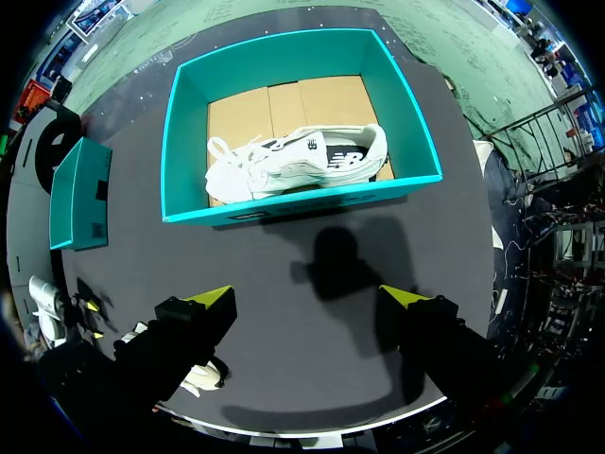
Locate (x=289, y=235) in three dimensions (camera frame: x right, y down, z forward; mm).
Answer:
(-30, 31, 347)

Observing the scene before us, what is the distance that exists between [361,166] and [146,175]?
48.0cm

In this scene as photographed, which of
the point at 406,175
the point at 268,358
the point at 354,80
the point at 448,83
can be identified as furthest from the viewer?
the point at 448,83

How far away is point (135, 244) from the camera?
1.170 feet

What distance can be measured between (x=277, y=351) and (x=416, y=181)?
0.380 meters

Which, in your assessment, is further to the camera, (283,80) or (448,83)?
(448,83)

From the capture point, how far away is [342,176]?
262 mm

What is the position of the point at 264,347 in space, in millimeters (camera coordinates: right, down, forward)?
(-85, 258, 332)

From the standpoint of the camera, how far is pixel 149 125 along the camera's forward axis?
38.0cm

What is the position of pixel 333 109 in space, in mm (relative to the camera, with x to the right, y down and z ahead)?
(52, -217, 357)

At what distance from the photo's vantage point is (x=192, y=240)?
0.352m

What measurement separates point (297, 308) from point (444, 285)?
1.007 feet

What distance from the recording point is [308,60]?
0.305m

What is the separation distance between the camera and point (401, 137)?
28.2cm

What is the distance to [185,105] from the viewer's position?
273 millimetres

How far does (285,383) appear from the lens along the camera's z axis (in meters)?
0.324

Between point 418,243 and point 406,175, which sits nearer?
point 406,175

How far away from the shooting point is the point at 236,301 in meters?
0.340

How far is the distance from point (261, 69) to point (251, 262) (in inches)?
14.77

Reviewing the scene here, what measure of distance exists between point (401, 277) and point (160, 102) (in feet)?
2.437

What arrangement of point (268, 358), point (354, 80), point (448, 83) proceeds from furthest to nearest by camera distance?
point (448, 83)
point (354, 80)
point (268, 358)

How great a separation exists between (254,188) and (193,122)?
0.655ft
